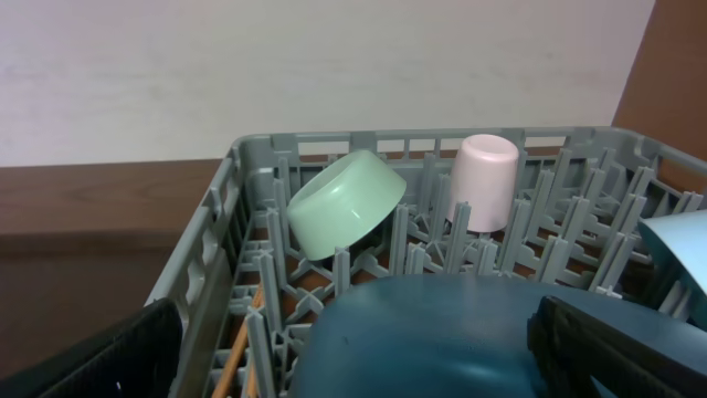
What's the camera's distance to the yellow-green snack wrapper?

Can't see any yellow-green snack wrapper.

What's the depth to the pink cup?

0.34 metres.

